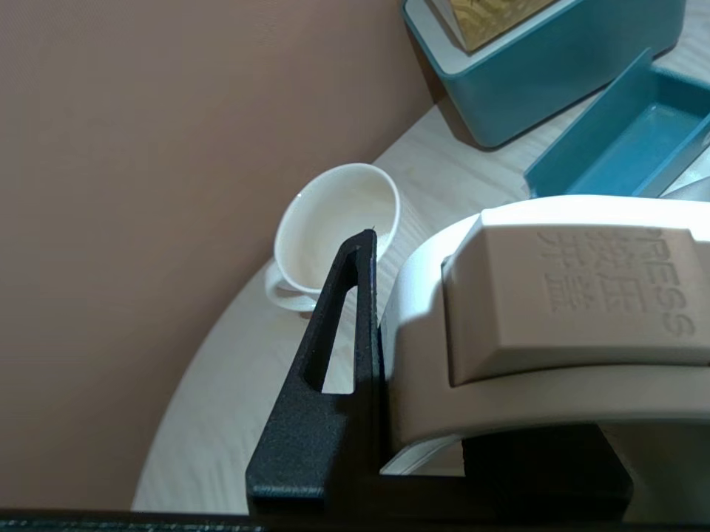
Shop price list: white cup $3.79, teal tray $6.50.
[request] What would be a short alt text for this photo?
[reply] Gripper near tabletop items
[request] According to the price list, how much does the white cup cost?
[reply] $3.79
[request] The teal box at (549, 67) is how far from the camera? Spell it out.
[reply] thirty-three centimetres
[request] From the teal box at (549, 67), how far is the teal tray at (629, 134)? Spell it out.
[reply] seven centimetres
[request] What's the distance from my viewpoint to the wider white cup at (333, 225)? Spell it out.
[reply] thirty-six centimetres
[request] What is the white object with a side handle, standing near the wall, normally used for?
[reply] Holding drinks
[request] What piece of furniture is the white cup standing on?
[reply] A pale table
